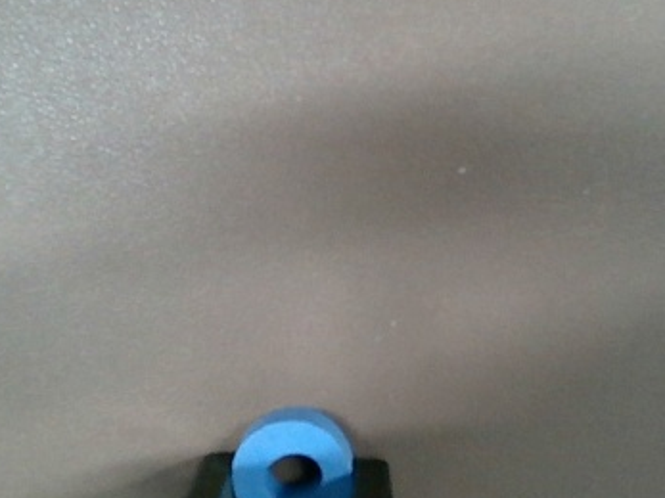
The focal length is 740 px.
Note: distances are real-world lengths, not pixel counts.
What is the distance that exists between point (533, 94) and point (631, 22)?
0.076ft

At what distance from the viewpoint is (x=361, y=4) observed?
0.141 meters

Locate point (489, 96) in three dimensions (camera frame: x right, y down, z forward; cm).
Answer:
(3.1, -3.0, 14.4)

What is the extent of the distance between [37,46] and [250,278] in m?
0.061

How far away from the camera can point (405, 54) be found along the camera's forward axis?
143 millimetres

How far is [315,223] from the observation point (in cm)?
14.9

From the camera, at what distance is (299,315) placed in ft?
0.500

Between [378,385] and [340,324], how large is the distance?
0.60 inches

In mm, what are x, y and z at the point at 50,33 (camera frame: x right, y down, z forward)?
(-55, -42, 144)

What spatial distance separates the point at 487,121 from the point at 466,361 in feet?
0.161

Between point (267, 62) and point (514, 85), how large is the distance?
0.158 ft

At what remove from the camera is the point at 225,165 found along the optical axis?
14.7 centimetres

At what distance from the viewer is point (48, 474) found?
160mm

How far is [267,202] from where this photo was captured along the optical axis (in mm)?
148

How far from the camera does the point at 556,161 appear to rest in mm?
146

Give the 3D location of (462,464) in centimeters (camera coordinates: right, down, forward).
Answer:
(2.8, 4.6, 15.7)

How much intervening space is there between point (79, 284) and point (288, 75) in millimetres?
60

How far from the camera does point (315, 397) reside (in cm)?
15.5
